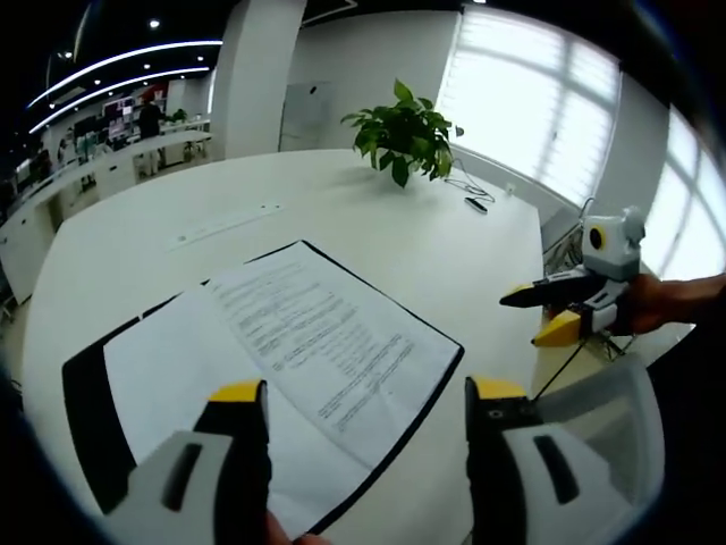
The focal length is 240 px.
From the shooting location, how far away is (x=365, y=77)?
6.908 feet

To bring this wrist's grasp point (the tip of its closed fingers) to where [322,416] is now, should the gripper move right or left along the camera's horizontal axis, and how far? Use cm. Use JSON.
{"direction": "left", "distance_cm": 4.2}

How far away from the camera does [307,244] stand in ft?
1.34

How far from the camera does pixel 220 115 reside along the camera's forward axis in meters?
1.87

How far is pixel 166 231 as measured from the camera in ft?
1.18

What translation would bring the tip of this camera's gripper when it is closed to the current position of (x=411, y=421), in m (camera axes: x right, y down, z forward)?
(0.039, 0.083, 0.076)

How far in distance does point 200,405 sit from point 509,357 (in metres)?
0.39

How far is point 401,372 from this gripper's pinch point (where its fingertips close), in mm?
133

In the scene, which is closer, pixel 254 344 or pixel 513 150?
pixel 254 344

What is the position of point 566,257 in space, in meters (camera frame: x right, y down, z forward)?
(1.832, -0.139, 1.608)

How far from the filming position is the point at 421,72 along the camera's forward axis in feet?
5.87

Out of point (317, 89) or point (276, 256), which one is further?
point (317, 89)

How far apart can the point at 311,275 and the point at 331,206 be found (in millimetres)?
282

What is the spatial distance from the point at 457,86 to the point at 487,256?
7.330ft

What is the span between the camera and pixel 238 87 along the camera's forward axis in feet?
5.52

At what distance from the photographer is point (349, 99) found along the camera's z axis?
232.6 centimetres

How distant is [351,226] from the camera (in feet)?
1.62

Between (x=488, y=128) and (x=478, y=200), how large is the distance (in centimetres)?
147.3

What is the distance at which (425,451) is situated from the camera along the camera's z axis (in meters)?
0.18

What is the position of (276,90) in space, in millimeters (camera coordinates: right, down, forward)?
(-1051, -2133, 2051)

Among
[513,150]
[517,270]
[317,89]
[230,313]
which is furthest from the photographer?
[317,89]

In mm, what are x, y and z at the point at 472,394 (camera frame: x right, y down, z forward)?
(47, 54, 88)

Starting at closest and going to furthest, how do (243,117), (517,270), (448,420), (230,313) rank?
(448,420) < (230,313) < (517,270) < (243,117)

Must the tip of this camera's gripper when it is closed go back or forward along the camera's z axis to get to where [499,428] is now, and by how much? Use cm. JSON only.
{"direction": "back", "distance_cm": 5.7}

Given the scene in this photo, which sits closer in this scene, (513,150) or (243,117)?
(513,150)

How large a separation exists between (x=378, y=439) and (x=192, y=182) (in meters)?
0.83

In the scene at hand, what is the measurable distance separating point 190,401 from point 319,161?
98.8 centimetres
